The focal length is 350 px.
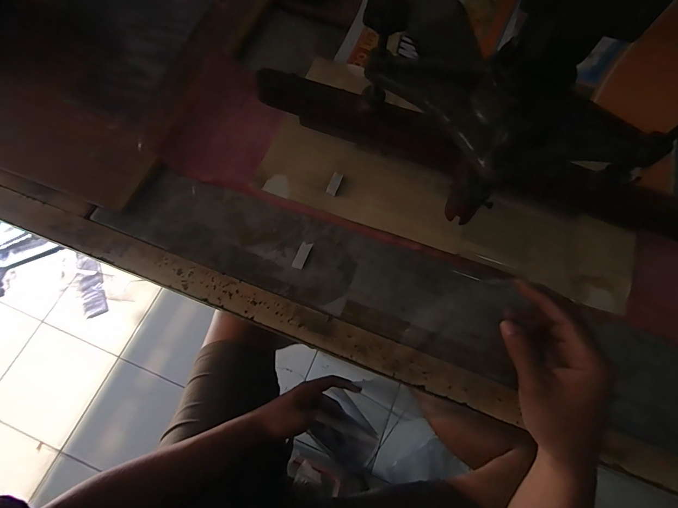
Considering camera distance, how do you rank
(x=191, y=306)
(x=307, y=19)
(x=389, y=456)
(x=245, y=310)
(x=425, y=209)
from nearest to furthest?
(x=245, y=310) → (x=425, y=209) → (x=307, y=19) → (x=389, y=456) → (x=191, y=306)

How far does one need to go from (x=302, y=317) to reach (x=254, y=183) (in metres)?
0.17

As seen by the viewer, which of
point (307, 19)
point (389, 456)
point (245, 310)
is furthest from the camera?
point (389, 456)

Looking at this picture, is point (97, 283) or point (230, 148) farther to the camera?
point (97, 283)

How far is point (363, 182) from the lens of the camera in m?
0.44

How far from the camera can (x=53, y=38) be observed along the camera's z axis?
21.87 inches

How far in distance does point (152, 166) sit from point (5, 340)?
4.615ft

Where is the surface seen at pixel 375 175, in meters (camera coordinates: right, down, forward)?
(0.046, -0.098, 0.443)

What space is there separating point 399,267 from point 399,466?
0.97 meters

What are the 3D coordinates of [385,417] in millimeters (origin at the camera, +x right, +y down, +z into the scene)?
(154, 542, 1173)

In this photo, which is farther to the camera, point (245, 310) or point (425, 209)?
point (425, 209)

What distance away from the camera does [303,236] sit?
407mm

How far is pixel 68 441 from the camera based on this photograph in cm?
112.4

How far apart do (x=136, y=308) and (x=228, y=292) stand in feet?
3.61

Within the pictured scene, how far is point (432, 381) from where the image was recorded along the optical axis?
36.2cm

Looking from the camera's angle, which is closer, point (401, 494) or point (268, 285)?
point (268, 285)

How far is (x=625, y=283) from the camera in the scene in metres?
0.40

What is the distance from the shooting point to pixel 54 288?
1312 mm

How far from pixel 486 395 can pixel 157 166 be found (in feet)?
1.48

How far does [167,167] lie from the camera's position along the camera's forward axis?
42.8 cm

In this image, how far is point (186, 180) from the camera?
1.399 ft

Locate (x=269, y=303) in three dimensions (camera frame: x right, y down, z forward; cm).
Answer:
(-7.5, 5.4, 38.3)

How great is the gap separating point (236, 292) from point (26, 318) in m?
1.43
